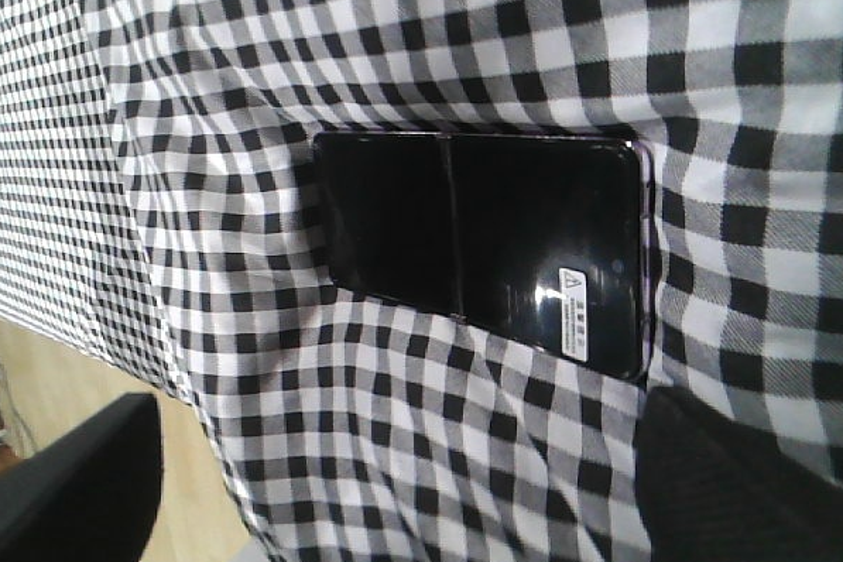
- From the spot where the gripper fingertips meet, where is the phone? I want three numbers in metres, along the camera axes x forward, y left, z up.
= (0.136, -0.028, 0.036)
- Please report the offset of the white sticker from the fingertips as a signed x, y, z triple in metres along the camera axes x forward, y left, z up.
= (0.106, -0.055, 0.017)
